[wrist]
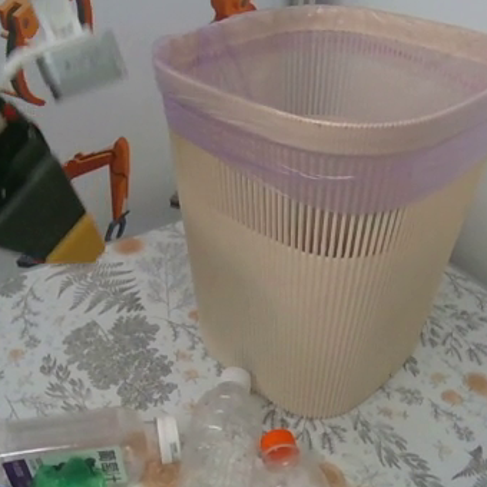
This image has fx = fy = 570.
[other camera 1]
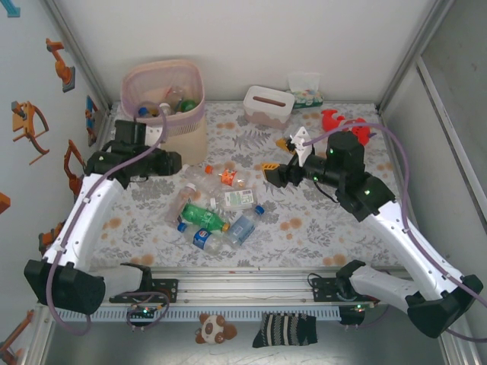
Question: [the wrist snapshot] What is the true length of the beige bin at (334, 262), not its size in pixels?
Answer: 36.5 cm

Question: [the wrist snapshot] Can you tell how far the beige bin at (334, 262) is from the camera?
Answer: 40.7 cm

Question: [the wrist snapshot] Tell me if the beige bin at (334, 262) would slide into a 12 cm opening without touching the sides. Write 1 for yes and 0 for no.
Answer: 0

